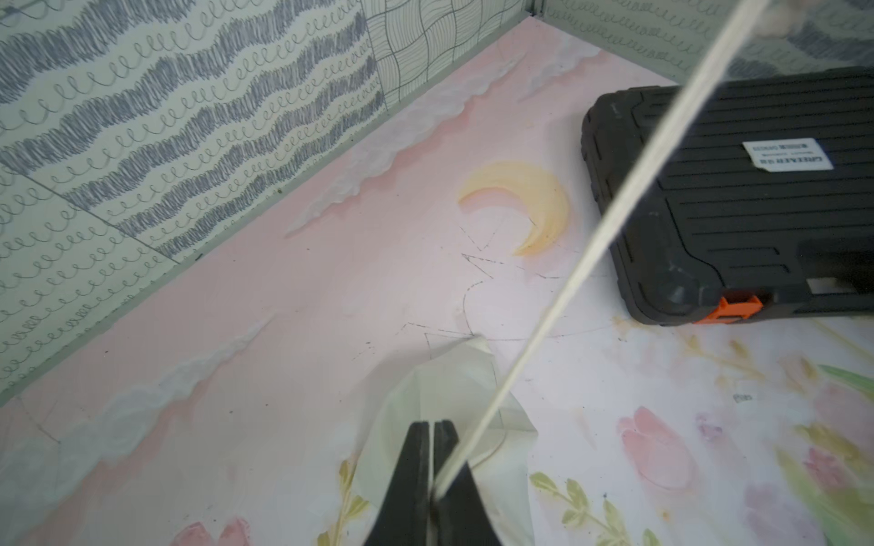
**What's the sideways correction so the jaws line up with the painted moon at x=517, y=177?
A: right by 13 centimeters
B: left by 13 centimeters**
A

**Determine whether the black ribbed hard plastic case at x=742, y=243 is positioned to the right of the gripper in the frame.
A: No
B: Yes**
B

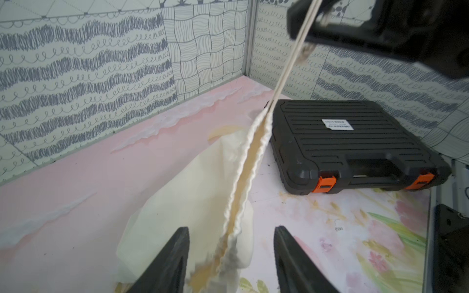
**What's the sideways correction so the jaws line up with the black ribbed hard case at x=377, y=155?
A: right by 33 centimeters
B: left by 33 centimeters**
A

